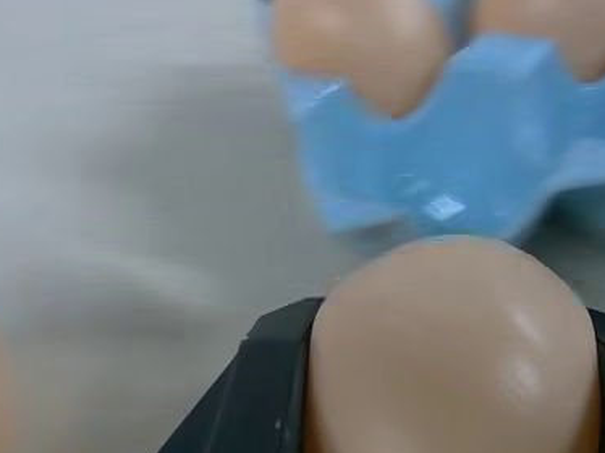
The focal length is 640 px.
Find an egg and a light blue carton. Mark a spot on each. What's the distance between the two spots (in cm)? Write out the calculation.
Egg: at (453, 392), depth ~ 7.1 cm
Light blue carton: at (450, 157), depth ~ 13.4 cm
Difference across the image ~ 3.9 cm
Depth difference = 13.4 - 7.1 = 6.3 cm
Straight-line distance = sqrt(difference across the image**2 + depth difference**2) = sqrt(3.9**2 + 6.3**2) = 7.4 cm
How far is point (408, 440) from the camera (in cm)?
7.0
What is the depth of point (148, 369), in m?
0.11
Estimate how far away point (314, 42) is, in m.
0.14
